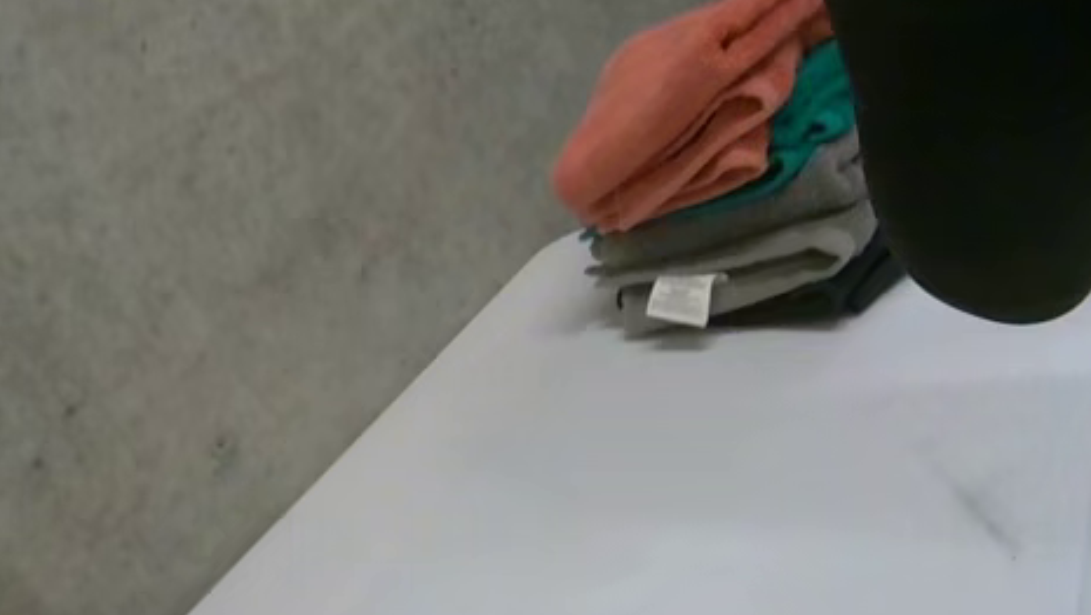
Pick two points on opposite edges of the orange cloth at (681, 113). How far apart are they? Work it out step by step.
Actual size: about 18.8 cm
Edge pixels: (553, 173), (800, 58)
Apparent size = sqrt((800 - 553)^2 + (173 - 58)^2) = 272 px
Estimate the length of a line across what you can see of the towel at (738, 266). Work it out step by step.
Actual size: about 3.7 cm
Edge pixels: (733, 246), (748, 302)
Apparent size = sqrt((748 - 733)^2 + (302 - 246)^2) = 58 px
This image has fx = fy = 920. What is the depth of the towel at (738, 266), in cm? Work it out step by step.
Depth = focal length * actual size / apparent size = 920 * 3.7 / 58 = 58.7 cm
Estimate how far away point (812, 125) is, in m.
0.543
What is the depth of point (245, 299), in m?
0.744
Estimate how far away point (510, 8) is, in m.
1.055
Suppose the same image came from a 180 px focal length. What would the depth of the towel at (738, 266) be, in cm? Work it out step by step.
Depth = focal length * actual size / apparent size = 180 * 3.7 / 58 = 11.5 cm
